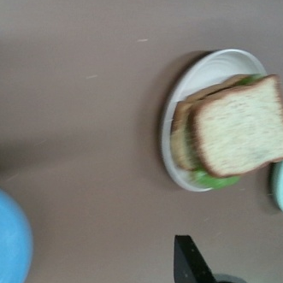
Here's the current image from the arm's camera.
Query: Which way to the sandwich at (241, 126) from the tool tip, left or right?
Result: right
Query: How much more must the gripper move forward for its fingers to be level with the sandwich at (241, 126), in centimetres?
Result: 25.7
Query: up or down in the cam view to aim at the sandwich at (241, 126)
Result: up
